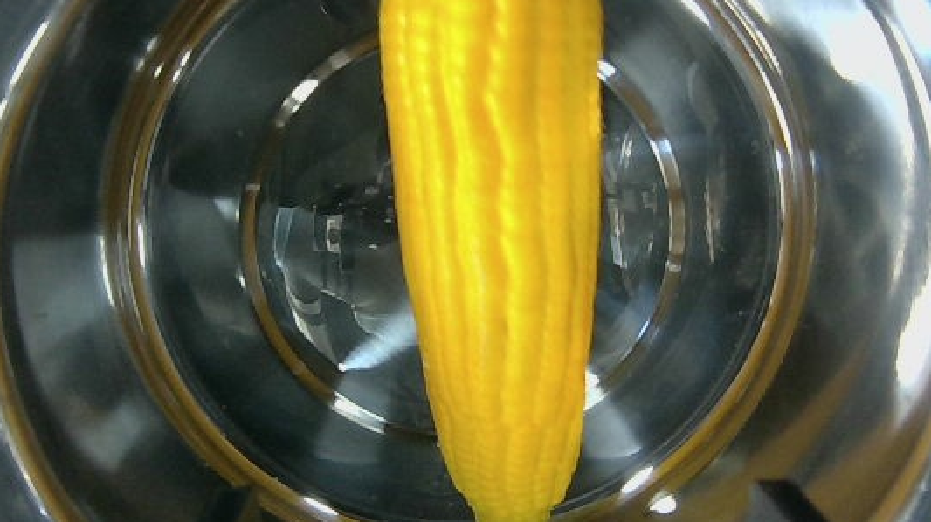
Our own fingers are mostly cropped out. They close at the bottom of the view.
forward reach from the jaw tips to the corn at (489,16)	20 millimetres
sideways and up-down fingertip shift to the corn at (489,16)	left: 1 millimetre / up: 97 millimetres
